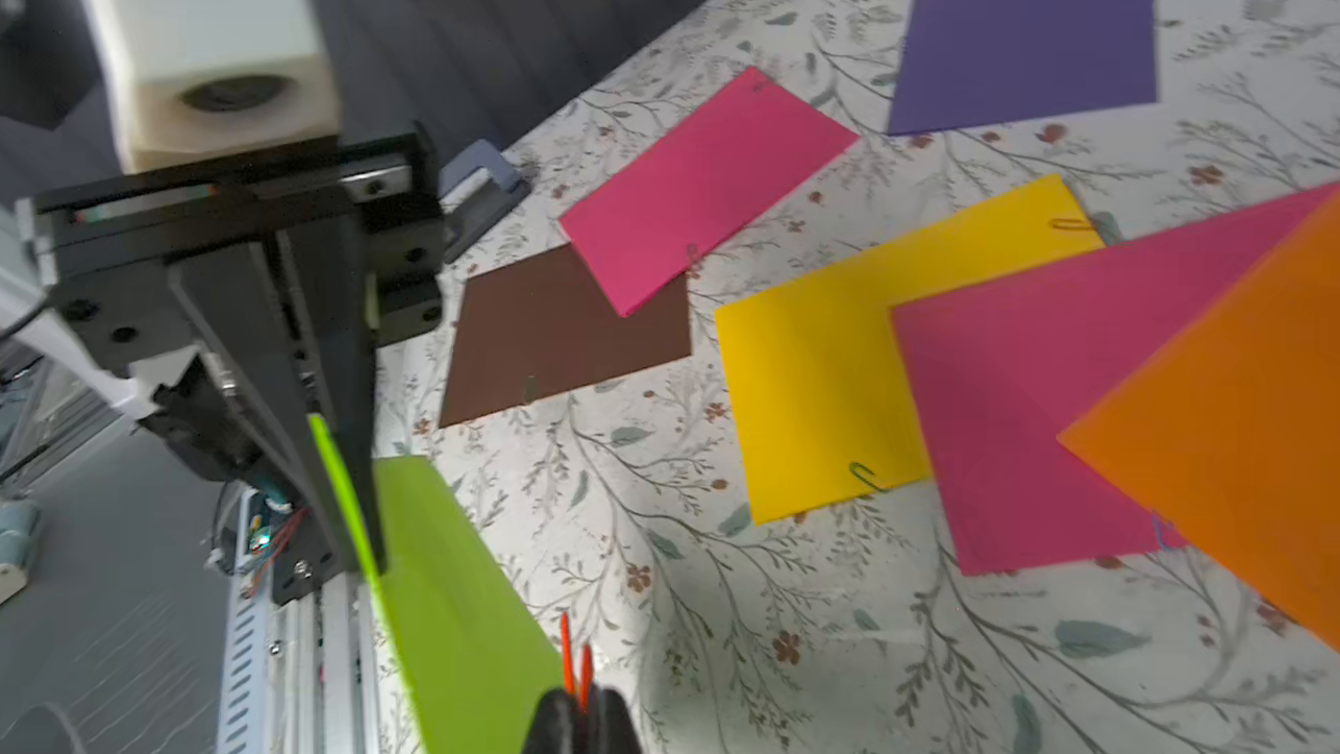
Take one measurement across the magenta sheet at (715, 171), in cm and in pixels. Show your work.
Real span ~ 20.7 cm
Edges: (590, 269), (805, 102)
Span in pixels = sqrt((805 - 590)**2 + (269 - 102)**2) = 272 px
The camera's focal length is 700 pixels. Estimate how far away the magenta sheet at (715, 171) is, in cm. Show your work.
Distance = focal length * real span / span in pixels = 700 * 20.7 / 272 = 53.3 cm
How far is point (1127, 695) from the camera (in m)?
0.26
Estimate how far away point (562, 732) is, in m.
0.08
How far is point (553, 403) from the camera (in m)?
0.50
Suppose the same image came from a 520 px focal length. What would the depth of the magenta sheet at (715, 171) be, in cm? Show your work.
Distance = focal length * real span / span in pixels = 520 * 20.7 / 272 = 39.6 cm
